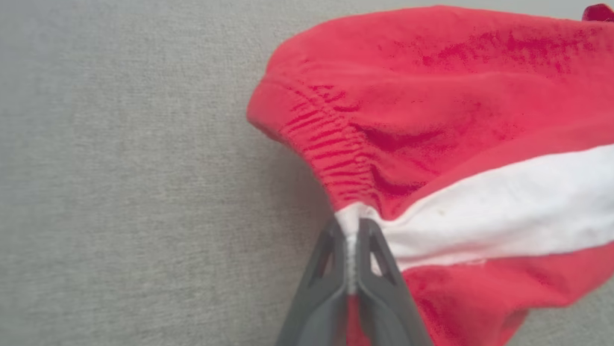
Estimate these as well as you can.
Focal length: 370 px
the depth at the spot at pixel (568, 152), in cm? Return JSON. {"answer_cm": 12.8}
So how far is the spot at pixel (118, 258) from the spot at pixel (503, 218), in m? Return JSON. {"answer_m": 0.131}
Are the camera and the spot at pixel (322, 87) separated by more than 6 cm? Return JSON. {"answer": true}
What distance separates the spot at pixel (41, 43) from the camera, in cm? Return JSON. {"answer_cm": 20.4}
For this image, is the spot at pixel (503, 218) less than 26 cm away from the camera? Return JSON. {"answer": true}
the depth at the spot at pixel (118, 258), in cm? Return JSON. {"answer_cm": 13.2}
